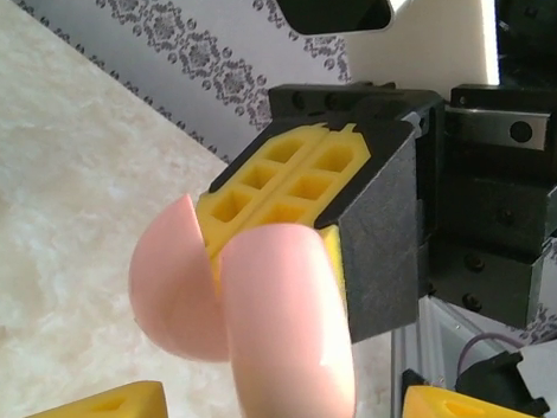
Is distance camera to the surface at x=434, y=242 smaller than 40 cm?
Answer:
yes
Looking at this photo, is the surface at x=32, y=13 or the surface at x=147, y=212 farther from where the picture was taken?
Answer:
the surface at x=32, y=13
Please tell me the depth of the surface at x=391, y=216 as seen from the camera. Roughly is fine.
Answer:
12 cm
